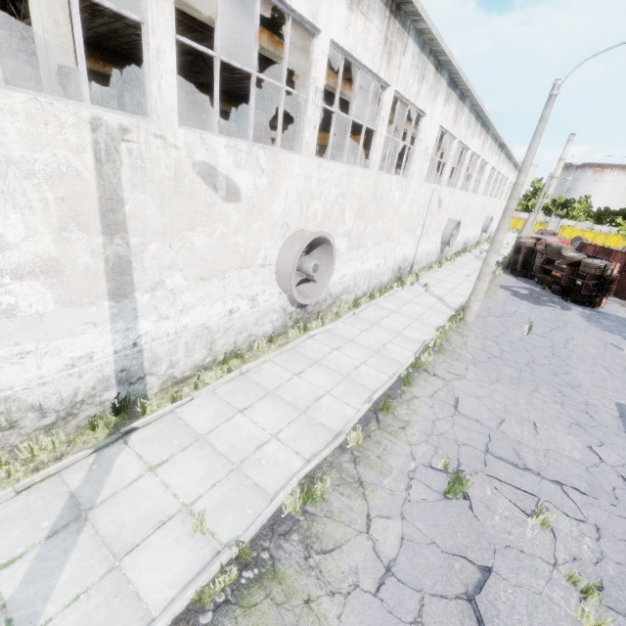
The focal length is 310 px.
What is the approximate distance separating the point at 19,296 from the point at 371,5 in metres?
10.5

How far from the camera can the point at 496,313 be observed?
614 inches

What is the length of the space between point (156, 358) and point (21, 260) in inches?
117

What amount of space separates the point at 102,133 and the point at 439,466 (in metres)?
8.17

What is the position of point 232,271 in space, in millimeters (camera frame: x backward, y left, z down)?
(-7594, 1958, -1009)

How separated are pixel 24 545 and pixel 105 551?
103 centimetres

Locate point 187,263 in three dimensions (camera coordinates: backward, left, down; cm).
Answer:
(-651, 261, -103)

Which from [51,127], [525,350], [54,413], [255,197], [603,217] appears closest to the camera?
[51,127]

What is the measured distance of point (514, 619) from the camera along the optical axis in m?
4.12

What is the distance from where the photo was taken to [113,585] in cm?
391

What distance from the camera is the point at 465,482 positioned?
593 centimetres

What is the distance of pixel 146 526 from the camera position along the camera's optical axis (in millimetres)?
4516

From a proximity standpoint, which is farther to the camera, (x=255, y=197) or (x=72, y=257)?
(x=255, y=197)

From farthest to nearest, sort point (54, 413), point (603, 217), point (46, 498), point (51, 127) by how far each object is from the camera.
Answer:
1. point (603, 217)
2. point (54, 413)
3. point (46, 498)
4. point (51, 127)

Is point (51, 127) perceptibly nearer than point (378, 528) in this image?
Yes

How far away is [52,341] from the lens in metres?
5.01

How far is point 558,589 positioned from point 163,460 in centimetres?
649

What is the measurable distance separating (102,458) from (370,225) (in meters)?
11.3

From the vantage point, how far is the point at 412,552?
4770mm

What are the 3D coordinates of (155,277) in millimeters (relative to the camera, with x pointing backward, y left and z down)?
(-6039, 3048, -689)

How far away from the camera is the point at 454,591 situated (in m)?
4.31

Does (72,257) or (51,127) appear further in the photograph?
(72,257)

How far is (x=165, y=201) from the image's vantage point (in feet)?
18.7
